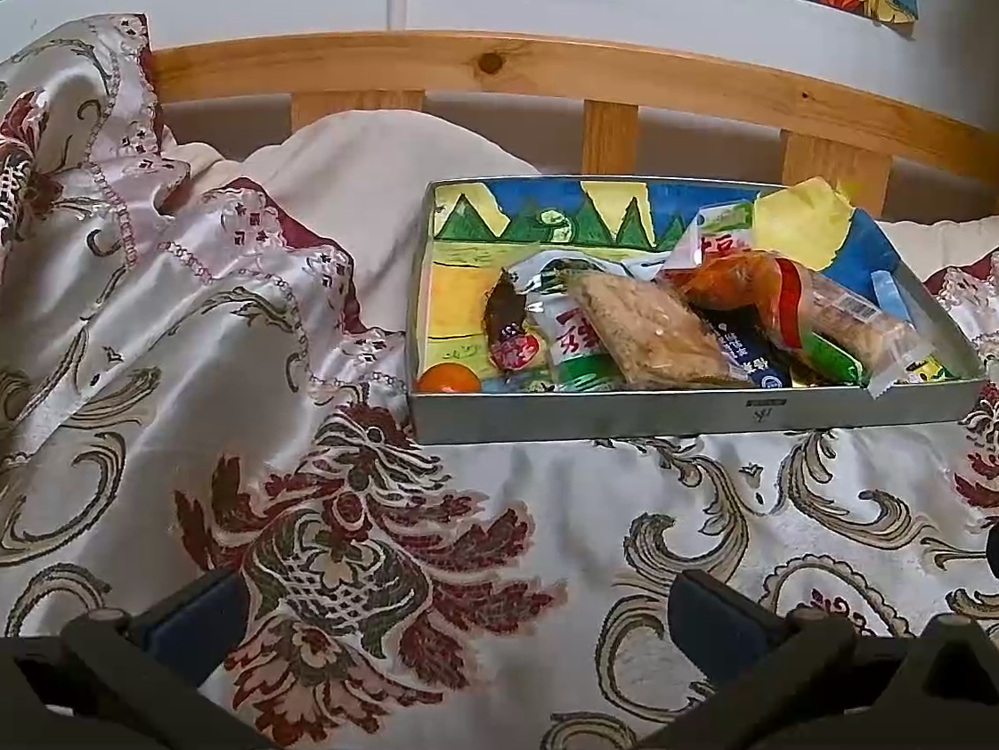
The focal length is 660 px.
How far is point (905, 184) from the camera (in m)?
0.518
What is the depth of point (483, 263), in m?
0.464
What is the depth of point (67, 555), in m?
0.185
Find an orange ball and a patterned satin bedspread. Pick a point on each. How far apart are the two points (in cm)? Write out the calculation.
Orange ball: at (446, 378), depth ≈ 33.9 cm
Patterned satin bedspread: at (45, 370), depth ≈ 31.6 cm
Offset across the image ≈ 22.4 cm
Depth offset = 33.9 − 31.6 = 2.3 cm
Total distance = √(offset across the image² + depth offset²) = √(22.4² + 2.3²) = 22.5 cm
